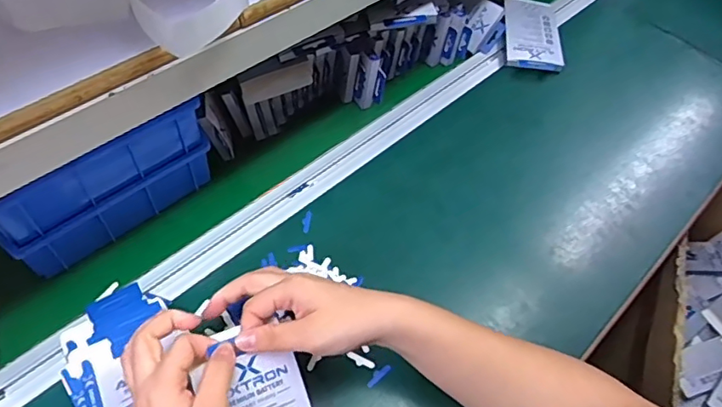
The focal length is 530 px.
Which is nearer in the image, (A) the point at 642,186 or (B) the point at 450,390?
(B) the point at 450,390

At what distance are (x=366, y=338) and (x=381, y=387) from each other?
91 millimetres

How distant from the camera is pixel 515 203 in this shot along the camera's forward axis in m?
0.605

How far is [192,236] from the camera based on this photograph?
1.980ft

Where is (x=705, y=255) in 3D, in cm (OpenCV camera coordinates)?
(69.7, 10.3, 108.3)

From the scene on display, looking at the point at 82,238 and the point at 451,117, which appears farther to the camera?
the point at 451,117

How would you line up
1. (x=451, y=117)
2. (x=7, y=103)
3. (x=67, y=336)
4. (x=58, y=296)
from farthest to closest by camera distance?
(x=451, y=117) → (x=58, y=296) → (x=67, y=336) → (x=7, y=103)

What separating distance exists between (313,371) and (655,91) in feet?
1.786

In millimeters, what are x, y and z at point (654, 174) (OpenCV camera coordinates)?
(344, -35, 621)

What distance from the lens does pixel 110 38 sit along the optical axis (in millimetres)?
377

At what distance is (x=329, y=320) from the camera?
1.352 feet

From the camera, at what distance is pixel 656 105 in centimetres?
66.5

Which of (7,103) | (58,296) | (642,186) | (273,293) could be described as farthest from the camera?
(642,186)

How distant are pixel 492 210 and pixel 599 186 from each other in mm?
131

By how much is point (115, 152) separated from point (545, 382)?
15.65 inches

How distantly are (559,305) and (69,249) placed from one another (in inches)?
18.42

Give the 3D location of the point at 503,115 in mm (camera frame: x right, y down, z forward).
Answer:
(186, -115, 685)

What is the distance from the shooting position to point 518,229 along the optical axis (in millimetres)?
581

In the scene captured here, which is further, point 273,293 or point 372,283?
point 372,283

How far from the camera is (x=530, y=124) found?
68.3 centimetres

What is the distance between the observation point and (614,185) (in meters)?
0.612

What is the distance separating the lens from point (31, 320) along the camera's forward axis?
0.516 meters

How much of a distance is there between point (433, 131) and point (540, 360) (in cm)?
32.2
